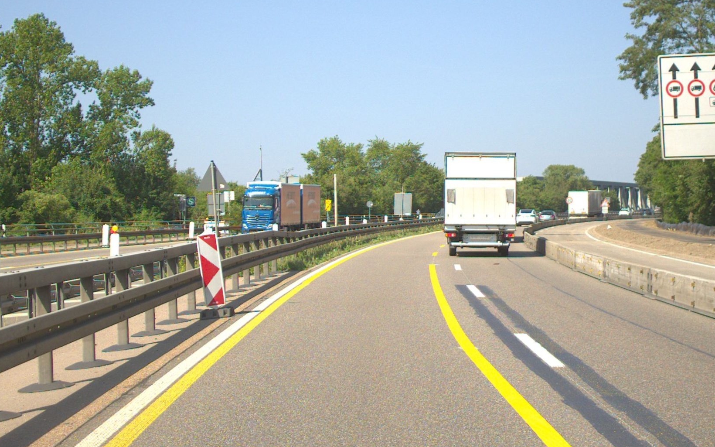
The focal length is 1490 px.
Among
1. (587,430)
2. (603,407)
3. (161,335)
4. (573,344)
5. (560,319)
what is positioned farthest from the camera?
(560,319)

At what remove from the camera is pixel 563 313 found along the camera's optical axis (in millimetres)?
21373

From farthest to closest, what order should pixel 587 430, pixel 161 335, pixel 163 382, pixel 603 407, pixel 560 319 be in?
1. pixel 560 319
2. pixel 161 335
3. pixel 163 382
4. pixel 603 407
5. pixel 587 430

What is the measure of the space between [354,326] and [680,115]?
44.0 meters

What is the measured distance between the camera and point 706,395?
1231 cm

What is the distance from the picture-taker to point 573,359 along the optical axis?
1514 cm

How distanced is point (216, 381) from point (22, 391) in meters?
1.78

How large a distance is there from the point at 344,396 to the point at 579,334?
21.9 feet

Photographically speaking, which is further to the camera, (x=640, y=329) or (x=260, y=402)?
(x=640, y=329)

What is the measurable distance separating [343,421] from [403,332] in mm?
7869

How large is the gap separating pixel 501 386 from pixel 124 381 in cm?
331

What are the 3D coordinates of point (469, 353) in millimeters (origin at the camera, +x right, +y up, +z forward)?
(1190, -1362, 15822)

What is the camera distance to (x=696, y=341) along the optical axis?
678 inches

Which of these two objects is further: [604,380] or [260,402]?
[604,380]

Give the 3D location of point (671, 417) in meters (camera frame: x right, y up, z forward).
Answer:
(2.29, -1.40, 10.89)

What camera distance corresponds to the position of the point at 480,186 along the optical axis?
47.3 meters

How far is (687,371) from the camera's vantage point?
45.8ft

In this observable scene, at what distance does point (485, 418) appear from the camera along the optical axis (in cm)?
1078

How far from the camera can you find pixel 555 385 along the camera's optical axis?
1280cm

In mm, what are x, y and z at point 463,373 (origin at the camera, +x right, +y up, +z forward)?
(967, -1363, 13623)

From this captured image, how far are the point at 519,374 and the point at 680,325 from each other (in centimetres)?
637

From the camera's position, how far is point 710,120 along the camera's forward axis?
6068 cm

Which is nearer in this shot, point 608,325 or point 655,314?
point 608,325
